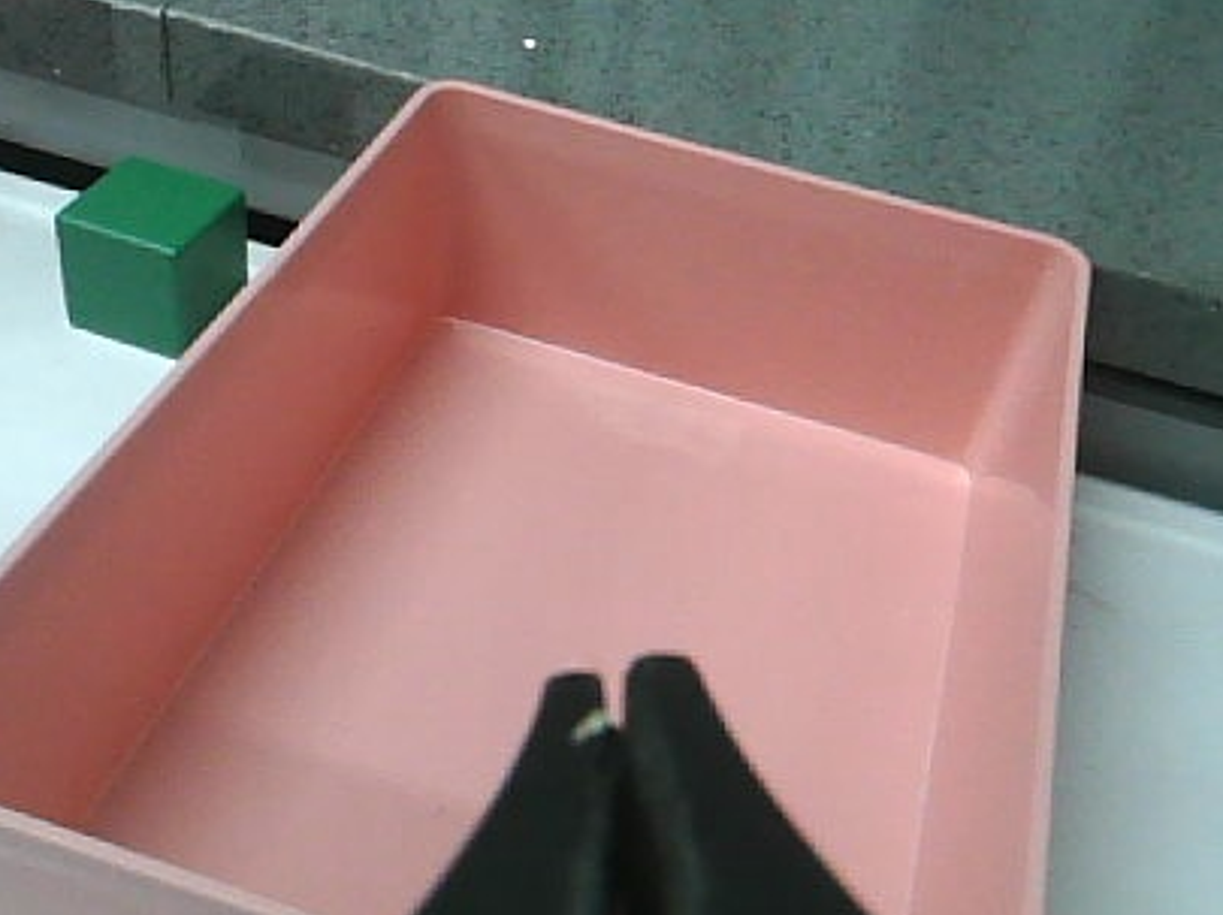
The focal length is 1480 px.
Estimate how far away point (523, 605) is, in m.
0.47
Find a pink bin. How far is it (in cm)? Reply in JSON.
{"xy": [581, 394], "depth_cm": 55.9}
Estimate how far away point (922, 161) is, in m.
0.55
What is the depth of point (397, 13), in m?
0.58
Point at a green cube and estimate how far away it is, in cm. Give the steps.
Pixel: (152, 240)
Opposite edges: (124, 339), (174, 168)
Span in pixels = √((174 − 124)² + (339 − 168)²) = 178 px
Real span ≈ 6.6 cm
Depth = focal length × real span / span in pixels = 1480 × 6.6 / 178 = 54.9 cm
